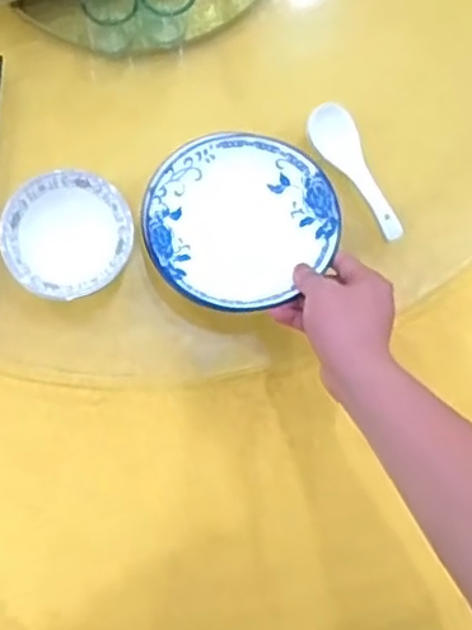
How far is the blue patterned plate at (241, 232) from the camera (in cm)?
65.9
